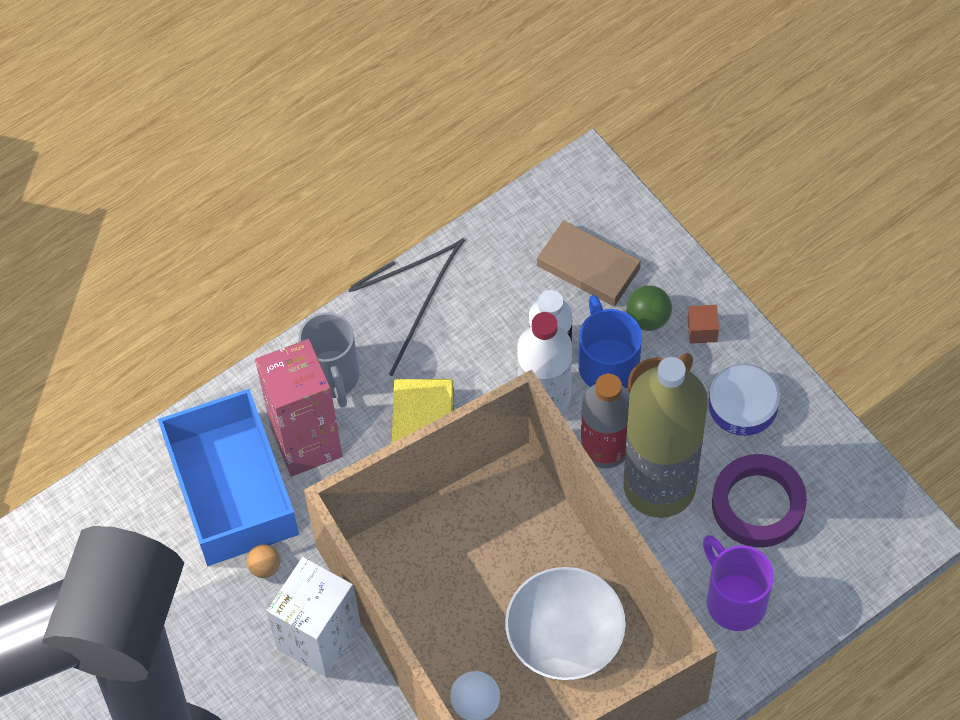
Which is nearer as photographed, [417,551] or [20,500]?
[417,551]

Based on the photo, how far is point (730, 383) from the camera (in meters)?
3.006

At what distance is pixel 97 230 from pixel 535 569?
1401mm

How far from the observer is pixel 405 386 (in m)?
3.012

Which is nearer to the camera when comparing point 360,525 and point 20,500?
point 360,525

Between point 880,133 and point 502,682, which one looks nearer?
point 502,682

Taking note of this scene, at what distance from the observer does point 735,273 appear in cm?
400.0

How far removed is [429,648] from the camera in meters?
2.896

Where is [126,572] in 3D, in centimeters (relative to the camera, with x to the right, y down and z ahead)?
(-32.4, 19.5, 226.8)

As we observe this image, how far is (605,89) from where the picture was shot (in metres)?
4.164

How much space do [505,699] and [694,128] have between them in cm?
151.7

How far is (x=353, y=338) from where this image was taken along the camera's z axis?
2972 mm

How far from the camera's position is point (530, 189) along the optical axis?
3.176m

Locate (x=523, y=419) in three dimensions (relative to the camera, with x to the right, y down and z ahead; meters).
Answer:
(0.052, 0.071, 2.946)

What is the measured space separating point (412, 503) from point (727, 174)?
1.303m

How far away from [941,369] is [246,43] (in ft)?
4.245

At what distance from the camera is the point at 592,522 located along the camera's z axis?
9.539 feet
